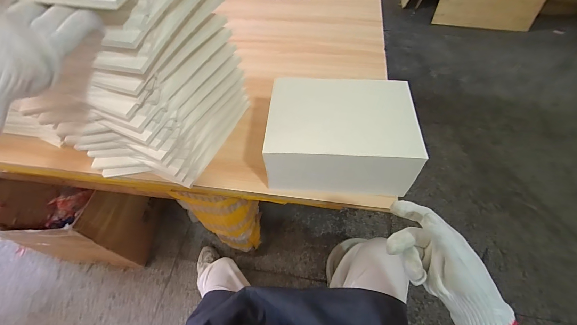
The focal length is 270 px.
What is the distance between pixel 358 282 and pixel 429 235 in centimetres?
27.5

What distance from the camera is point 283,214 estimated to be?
4.293ft

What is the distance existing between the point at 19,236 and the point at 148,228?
459 millimetres

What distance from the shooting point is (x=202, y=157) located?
1.830 feet

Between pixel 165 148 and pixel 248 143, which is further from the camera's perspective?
pixel 248 143

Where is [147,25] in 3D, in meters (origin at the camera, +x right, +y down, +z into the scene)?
(-0.163, -0.157, 0.309)

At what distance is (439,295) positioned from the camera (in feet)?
1.054

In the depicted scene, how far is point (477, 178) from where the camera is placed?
1376 mm

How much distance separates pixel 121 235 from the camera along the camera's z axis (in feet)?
3.531

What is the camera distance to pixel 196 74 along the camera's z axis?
0.467 meters

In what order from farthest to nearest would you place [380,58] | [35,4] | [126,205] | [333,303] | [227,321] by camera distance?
[126,205] → [380,58] → [227,321] → [333,303] → [35,4]

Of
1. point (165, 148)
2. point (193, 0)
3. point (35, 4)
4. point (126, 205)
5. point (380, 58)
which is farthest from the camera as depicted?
point (126, 205)

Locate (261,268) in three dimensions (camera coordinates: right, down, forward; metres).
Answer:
(-0.125, 0.486, 1.224)

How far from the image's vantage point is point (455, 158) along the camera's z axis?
1628 mm

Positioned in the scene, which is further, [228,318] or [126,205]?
[126,205]

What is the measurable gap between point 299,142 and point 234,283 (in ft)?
1.568

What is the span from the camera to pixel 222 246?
1.269 m

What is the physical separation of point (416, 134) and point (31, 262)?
5.552 feet

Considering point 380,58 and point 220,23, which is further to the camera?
point 380,58

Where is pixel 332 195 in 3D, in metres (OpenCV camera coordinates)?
(0.086, 0.064, 0.525)

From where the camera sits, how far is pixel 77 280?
1.205 meters

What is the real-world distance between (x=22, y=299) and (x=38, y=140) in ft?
3.321

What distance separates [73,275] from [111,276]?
6.87 inches
